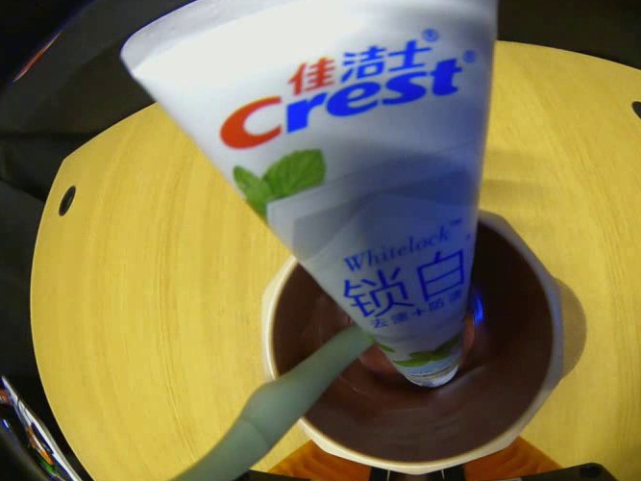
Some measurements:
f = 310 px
Pixel (601, 373): less than 120 millimetres from camera? Nope
Pixel (194, 215): less than 200 millimetres from camera? Nope
Pixel (162, 256): less than 780 millimetres from camera? Yep
Pixel (573, 162): less than 100 millimetres from camera? Nope
